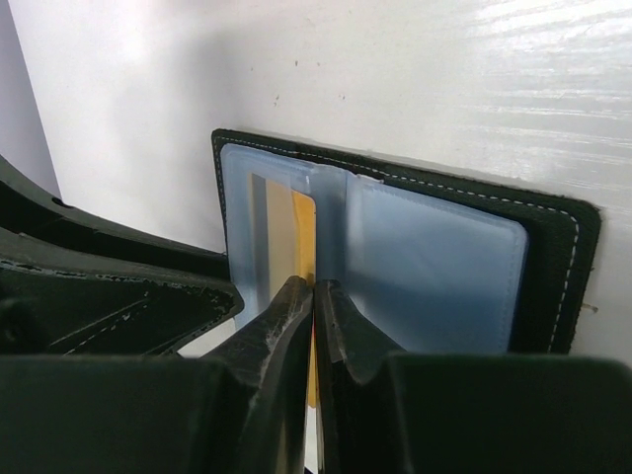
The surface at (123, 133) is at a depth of 30.3 centimetres.
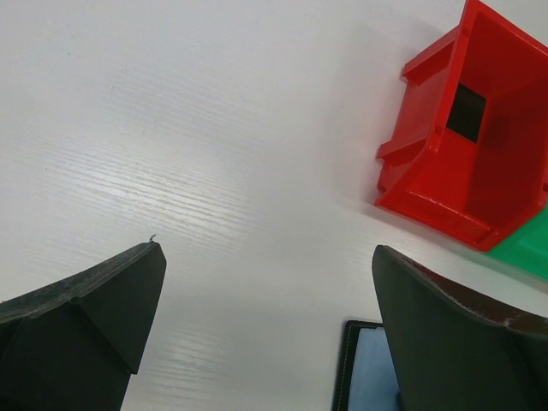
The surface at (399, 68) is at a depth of 36.5 centimetres.
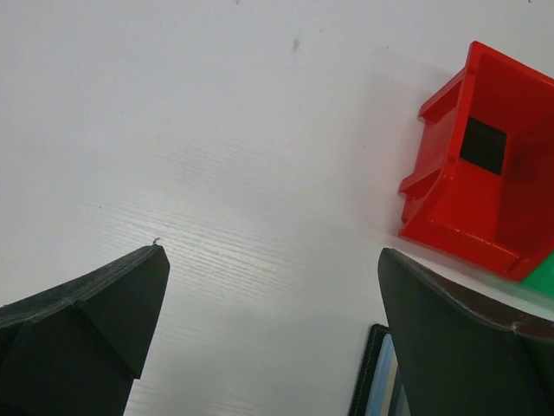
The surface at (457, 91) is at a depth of 33.1 centimetres.
